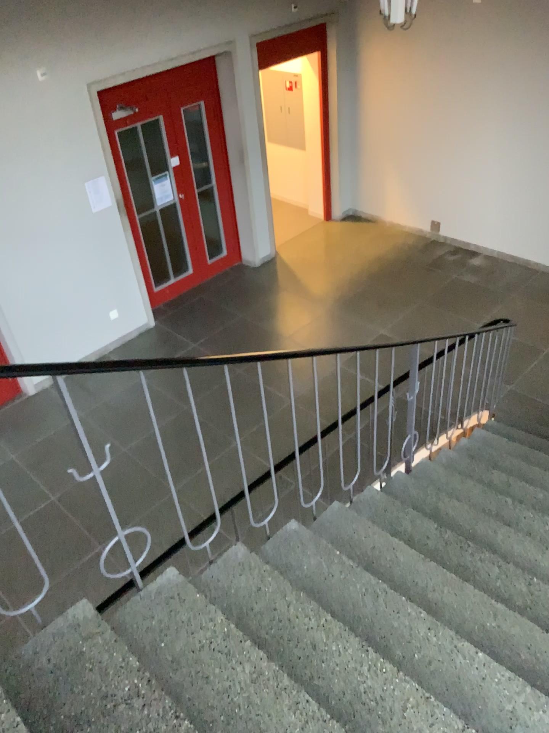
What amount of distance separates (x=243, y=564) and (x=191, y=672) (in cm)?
55

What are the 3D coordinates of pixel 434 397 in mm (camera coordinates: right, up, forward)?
(943, -230, 3574)

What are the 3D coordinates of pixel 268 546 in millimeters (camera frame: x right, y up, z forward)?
(-18, -763, 2482)

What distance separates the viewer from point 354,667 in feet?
6.32

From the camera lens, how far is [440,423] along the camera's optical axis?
3.76 m

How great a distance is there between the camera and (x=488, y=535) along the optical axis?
2.97 meters

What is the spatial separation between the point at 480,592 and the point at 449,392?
1.46m

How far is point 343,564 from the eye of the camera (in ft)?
7.87

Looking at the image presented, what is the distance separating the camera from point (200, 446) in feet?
6.77

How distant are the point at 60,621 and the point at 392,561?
1.33m

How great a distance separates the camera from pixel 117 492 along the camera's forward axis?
4.30 meters

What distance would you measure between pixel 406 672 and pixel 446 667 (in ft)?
0.45

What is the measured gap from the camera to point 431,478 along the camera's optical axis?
3.51m

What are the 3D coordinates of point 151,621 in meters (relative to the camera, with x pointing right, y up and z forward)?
(-0.39, -0.83, 1.94)

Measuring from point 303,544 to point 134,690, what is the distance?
1.00 meters

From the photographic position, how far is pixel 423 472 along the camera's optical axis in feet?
11.7

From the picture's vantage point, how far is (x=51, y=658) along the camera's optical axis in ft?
5.56
